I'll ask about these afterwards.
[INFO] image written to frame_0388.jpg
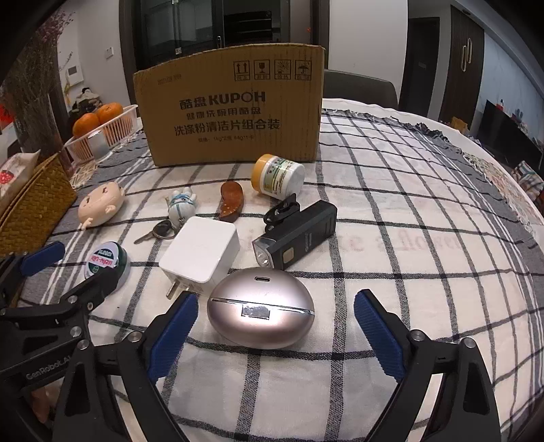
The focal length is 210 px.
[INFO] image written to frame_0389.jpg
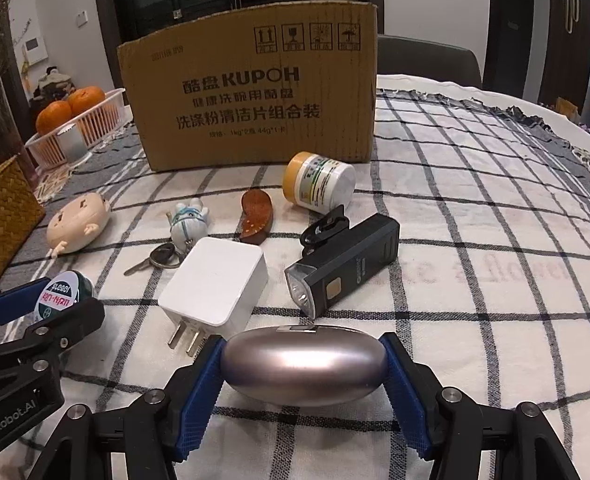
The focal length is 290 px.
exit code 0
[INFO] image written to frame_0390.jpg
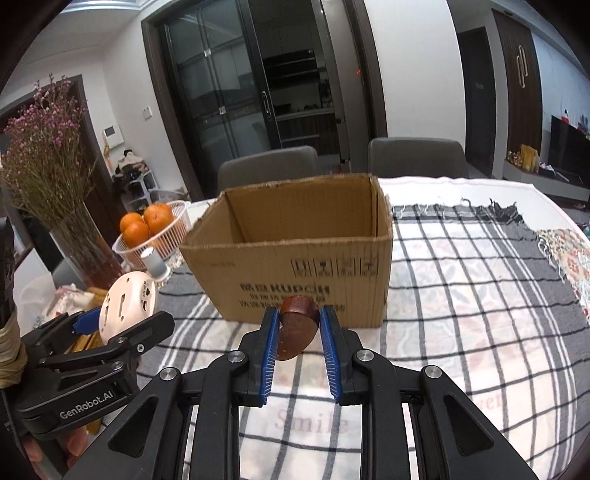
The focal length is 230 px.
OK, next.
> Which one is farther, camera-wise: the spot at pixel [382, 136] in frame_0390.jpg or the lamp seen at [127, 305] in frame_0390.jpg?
The spot at pixel [382, 136] in frame_0390.jpg
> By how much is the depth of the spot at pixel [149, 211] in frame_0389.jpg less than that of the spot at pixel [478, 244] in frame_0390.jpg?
106 mm
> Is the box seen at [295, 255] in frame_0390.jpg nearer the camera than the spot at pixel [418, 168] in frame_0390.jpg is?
Yes
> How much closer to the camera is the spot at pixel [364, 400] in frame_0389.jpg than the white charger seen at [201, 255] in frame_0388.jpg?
22 mm
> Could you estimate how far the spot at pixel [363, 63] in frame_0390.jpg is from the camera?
1016 mm
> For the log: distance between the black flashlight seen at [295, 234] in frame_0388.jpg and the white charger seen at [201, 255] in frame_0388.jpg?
66 mm
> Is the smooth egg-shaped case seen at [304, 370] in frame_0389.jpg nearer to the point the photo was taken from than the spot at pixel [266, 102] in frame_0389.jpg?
Yes
